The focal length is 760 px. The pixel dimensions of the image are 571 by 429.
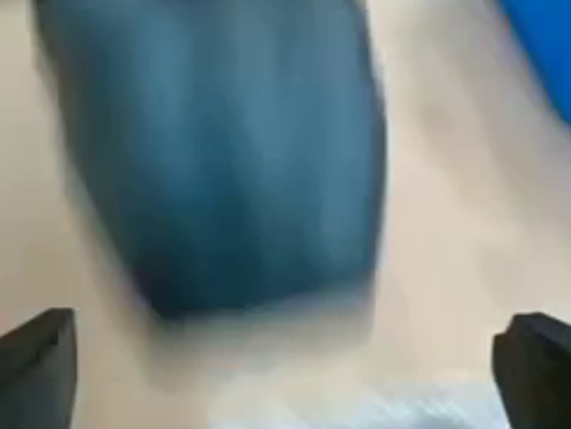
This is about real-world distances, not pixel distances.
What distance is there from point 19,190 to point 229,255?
0.362 feet

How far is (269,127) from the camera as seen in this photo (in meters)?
0.09

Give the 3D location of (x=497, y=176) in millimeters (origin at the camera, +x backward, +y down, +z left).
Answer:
(-299, -15, -80)

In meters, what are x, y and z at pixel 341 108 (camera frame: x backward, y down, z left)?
(-0.095, -0.013, -0.007)

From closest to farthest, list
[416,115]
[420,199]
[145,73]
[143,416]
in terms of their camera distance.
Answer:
[145,73] → [143,416] → [420,199] → [416,115]

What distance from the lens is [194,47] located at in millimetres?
88

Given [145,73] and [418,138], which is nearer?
[145,73]

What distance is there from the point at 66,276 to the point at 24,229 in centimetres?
1.5

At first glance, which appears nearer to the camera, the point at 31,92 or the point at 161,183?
the point at 161,183

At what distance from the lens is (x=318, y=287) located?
0.10 m

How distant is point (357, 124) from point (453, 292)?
157 mm

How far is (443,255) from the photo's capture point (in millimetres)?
252

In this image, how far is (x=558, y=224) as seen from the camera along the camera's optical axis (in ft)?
0.98

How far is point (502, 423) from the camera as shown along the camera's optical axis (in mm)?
219

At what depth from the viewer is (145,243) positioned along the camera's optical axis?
3.51 inches

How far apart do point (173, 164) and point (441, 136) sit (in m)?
0.22

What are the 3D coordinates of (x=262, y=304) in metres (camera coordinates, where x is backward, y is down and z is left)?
(-0.094, 0.011, 0.003)

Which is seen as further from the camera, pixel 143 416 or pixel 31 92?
pixel 31 92

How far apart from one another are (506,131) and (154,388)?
20.8 centimetres

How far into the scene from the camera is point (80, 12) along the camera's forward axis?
3.45 inches

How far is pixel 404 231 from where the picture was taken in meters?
0.25

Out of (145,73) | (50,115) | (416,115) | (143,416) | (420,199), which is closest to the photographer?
(145,73)

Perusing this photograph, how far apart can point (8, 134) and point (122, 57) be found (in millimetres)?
118
